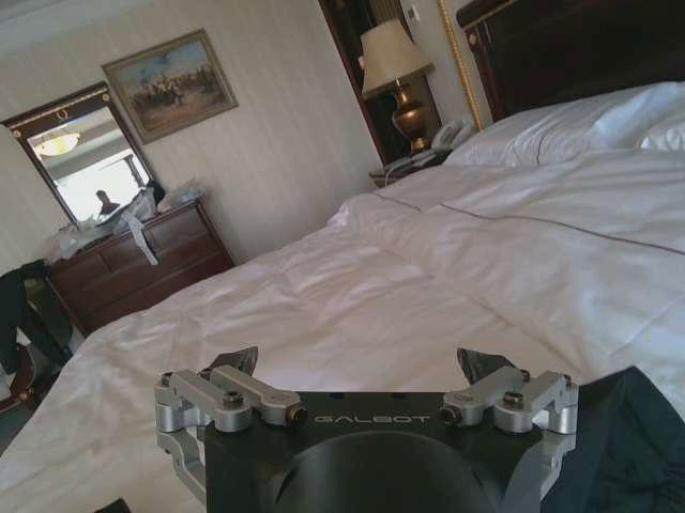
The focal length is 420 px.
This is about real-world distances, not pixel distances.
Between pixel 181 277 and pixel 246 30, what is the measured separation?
2.039 meters

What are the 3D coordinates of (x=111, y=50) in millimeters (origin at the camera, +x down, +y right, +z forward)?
(-1564, -1692, 3112)

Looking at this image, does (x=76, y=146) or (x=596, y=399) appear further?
(x=76, y=146)

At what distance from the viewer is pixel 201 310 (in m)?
1.355

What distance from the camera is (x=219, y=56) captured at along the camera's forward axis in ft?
10.922

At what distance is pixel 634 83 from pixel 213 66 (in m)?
2.919

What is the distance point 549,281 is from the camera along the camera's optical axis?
0.597m

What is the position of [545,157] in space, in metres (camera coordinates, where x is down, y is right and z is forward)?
(-0.328, 0.670, 1.345)

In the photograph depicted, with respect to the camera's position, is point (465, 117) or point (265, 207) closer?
point (465, 117)

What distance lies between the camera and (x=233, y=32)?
332.5cm

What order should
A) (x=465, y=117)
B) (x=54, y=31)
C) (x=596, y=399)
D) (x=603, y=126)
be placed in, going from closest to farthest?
(x=596, y=399)
(x=603, y=126)
(x=465, y=117)
(x=54, y=31)

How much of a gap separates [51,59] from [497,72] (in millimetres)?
3071

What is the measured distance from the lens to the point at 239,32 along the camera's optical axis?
3.335 meters

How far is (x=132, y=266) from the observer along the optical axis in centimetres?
297.3

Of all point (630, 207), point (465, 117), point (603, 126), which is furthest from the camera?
point (465, 117)

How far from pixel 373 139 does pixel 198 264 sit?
188.6 cm

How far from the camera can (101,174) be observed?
3199 millimetres

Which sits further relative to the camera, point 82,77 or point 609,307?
point 82,77

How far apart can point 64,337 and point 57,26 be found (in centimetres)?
222.8

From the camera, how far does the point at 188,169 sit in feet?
11.241

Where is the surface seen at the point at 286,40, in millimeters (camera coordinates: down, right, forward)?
(-1814, -424, 3447)

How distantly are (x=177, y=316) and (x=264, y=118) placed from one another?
8.322 feet

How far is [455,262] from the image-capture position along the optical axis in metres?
0.823
